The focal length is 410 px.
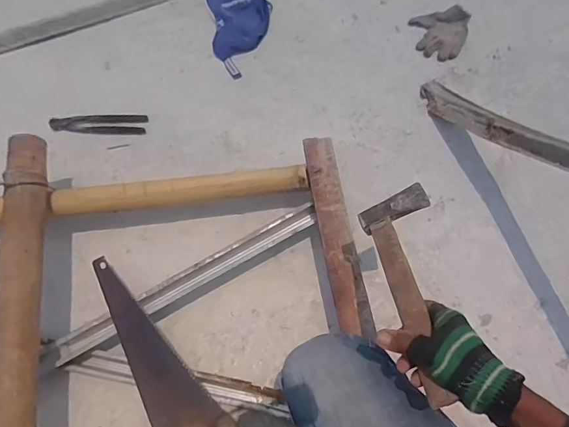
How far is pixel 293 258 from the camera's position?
2.808 feet

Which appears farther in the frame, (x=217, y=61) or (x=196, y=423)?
(x=217, y=61)

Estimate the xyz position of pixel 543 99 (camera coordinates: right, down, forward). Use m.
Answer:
(0.652, -0.284, 0.995)

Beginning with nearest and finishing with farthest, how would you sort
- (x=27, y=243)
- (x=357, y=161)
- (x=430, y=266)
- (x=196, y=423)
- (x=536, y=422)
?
(x=536, y=422) → (x=196, y=423) → (x=27, y=243) → (x=430, y=266) → (x=357, y=161)

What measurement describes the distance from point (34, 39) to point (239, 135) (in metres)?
0.60

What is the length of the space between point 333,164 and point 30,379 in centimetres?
62.4

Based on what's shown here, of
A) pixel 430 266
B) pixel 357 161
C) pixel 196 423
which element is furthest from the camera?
pixel 357 161

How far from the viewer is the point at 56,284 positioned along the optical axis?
3.075 feet

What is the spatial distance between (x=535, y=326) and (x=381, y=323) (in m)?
0.31

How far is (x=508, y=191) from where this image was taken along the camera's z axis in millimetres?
860

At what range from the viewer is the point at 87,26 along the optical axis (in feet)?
3.87

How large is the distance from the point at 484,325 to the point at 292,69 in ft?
2.44

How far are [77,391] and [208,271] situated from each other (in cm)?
31.5

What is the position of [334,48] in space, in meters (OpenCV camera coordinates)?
(0.135, -0.418, 1.084)

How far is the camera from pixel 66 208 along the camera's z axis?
2.758 ft

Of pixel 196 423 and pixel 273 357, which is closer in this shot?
pixel 196 423

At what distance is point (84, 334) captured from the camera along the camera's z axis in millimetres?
782

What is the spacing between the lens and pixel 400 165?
927 millimetres

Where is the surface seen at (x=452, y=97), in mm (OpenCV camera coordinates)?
(399, -271, 956)

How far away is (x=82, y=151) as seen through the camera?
1.00 m

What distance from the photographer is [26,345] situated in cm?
67.4

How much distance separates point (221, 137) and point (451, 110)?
54.0 cm

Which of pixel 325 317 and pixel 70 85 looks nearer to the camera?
pixel 325 317
